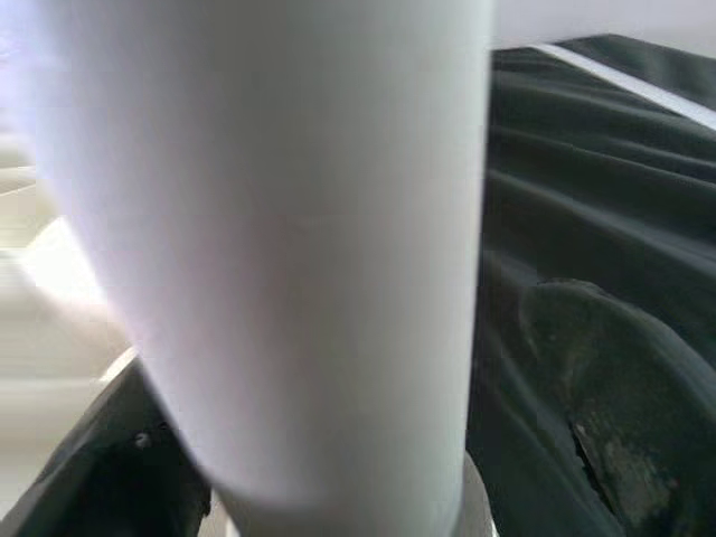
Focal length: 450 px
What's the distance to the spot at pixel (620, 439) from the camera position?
2.7 in
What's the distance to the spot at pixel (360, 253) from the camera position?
2.4 in
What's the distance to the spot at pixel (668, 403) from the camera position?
2.5 in
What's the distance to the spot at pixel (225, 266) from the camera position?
2.3 in
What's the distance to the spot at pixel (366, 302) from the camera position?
2.5 in
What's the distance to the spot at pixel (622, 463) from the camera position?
2.7 in
